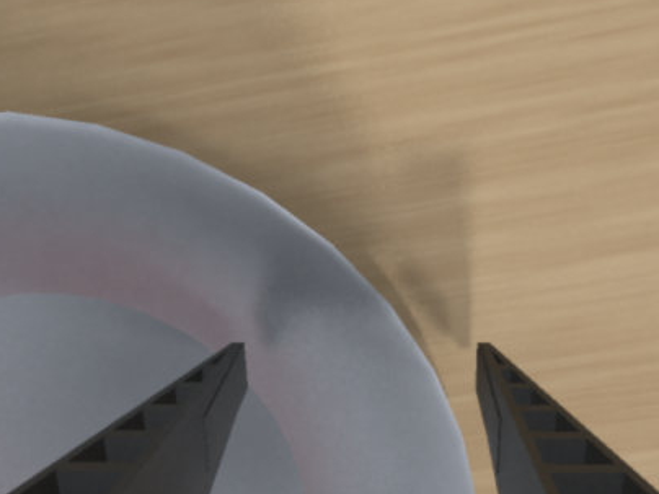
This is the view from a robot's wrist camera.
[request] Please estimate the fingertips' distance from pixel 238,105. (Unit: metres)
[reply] 0.082 meters
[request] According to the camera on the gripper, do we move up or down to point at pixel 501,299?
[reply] up
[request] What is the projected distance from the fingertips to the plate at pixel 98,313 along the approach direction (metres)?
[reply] 0.014 meters
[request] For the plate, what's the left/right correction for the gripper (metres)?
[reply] 0.082 meters left
